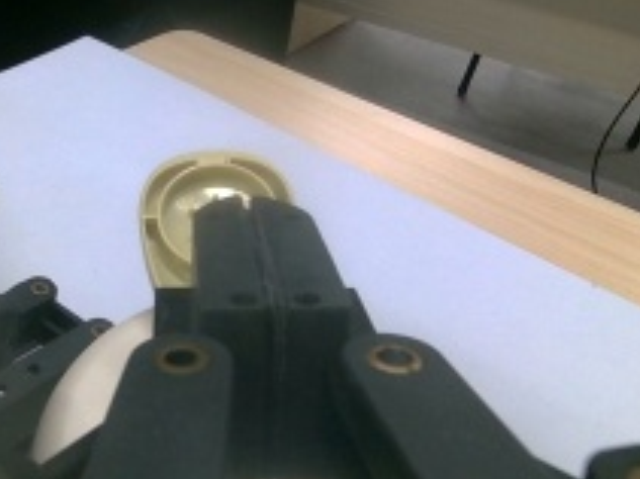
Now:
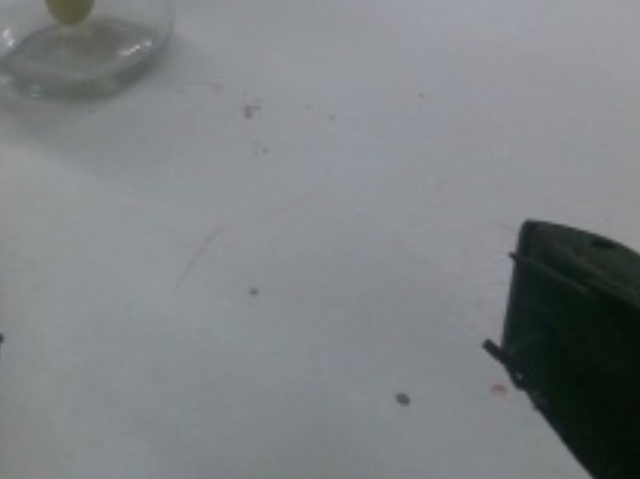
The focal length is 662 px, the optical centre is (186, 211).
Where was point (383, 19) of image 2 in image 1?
out of view
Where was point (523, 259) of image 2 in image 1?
on the gripper
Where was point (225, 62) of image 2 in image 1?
out of view
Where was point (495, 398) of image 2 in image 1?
out of view
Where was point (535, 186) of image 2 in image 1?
out of view
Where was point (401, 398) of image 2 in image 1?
out of view
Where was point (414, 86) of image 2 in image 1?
out of view
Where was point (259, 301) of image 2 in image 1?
out of view
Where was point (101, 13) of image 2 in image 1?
out of view
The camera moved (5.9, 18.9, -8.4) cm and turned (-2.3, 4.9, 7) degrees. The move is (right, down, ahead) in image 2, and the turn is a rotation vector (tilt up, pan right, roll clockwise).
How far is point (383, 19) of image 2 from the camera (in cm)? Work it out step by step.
Match in image 1: out of view, so can't triangulate
Depth by eye ≈ 28.7 cm
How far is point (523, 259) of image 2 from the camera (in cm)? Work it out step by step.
Match in image 1: it moves with the camera, so can't triangulate
Depth by eye ≈ 9.1 cm
